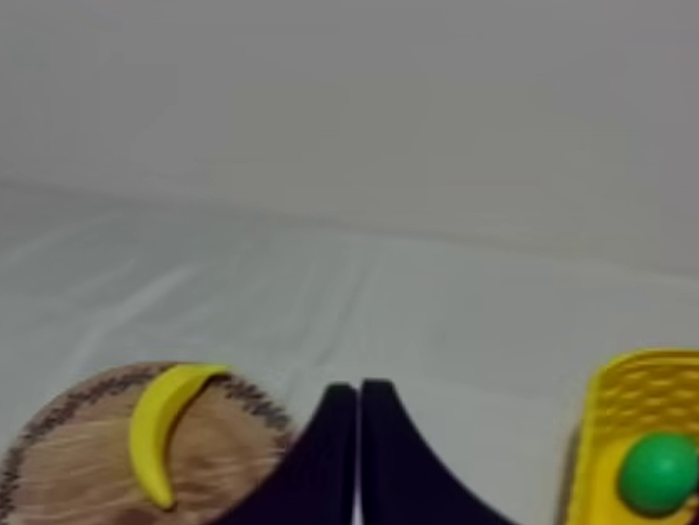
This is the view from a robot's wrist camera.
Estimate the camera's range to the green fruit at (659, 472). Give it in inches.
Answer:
About 16.6 in
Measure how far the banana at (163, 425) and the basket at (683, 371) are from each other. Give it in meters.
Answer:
About 0.430 m
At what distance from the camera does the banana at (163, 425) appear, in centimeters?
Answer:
About 53.8 cm
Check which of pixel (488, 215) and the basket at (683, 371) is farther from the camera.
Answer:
Pixel (488, 215)
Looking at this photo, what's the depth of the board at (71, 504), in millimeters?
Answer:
About 505 mm
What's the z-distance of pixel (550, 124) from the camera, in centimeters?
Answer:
About 59.2 cm
